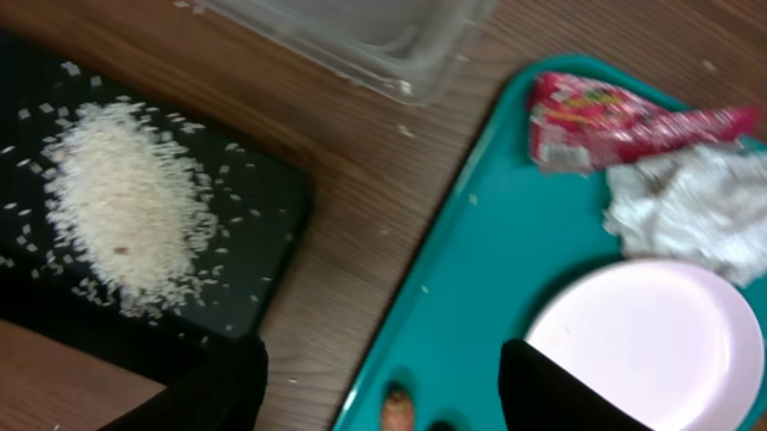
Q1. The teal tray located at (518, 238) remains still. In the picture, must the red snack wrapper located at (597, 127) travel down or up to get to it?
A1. down

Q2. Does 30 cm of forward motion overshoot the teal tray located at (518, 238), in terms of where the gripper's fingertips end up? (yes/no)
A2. yes

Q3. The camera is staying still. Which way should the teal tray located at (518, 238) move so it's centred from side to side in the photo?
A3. left

